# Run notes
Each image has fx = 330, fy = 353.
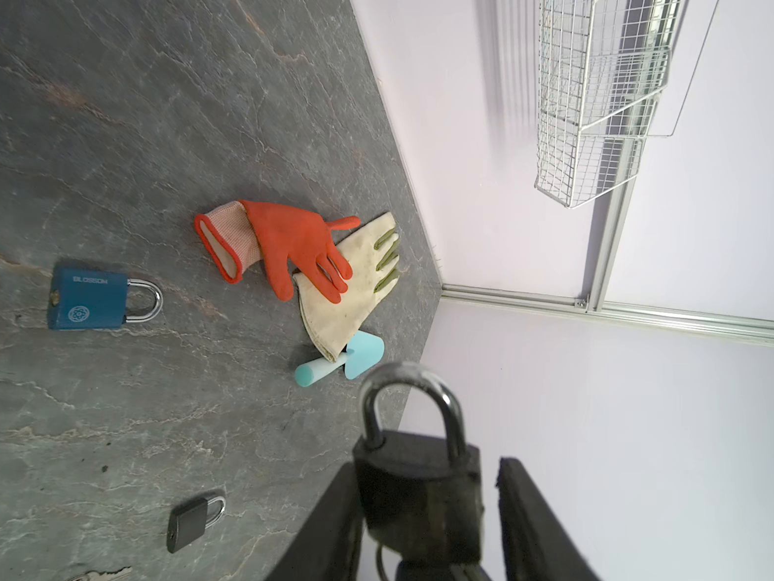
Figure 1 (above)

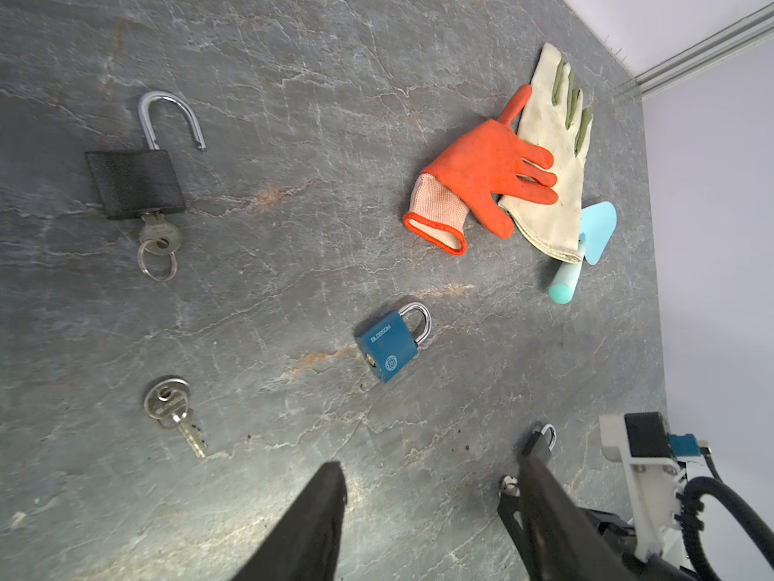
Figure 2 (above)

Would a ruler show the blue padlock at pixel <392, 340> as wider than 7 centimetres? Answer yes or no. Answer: No.
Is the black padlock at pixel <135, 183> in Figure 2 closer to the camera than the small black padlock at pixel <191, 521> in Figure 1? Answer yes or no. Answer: Yes.
